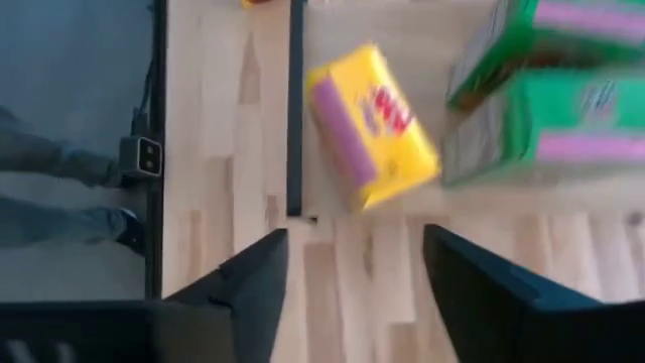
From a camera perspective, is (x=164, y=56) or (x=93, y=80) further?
(x=93, y=80)

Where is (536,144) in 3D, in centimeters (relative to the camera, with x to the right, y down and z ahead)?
(9.7, -1.7, 15.1)

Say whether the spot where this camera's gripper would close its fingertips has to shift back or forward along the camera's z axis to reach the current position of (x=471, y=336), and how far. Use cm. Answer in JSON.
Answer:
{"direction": "back", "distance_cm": 3.2}

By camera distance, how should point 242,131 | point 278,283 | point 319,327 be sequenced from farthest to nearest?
point 242,131 > point 319,327 > point 278,283

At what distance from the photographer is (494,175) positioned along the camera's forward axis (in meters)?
0.20

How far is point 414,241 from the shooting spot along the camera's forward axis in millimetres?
411

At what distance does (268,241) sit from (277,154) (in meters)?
0.35

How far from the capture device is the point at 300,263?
413mm

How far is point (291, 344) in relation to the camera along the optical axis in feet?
1.31

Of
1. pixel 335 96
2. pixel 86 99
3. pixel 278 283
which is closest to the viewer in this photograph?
pixel 278 283

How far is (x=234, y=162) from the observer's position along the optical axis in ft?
1.43

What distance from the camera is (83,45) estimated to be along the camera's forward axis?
4.219ft

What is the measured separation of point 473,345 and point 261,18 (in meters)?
0.49

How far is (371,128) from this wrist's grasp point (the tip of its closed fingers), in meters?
0.06

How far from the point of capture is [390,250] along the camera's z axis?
41.1 cm

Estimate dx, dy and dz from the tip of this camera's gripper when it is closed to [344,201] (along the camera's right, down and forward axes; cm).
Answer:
(0.3, -0.3, 16.6)

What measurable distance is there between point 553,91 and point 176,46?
0.47 metres

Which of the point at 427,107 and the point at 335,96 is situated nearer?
the point at 335,96

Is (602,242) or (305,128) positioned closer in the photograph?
(305,128)

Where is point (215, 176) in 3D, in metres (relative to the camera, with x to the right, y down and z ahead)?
(-0.150, -0.007, 0.433)

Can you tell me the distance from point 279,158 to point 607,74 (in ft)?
1.12

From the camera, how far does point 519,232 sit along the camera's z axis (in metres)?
0.41

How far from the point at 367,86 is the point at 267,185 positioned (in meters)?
0.30

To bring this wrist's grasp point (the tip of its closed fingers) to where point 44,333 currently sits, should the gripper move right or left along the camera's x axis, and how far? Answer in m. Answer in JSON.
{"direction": "left", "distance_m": 0.042}

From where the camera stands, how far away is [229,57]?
0.46 m

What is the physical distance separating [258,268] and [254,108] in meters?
0.40

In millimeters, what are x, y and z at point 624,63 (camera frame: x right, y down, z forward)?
(157, -63, 172)
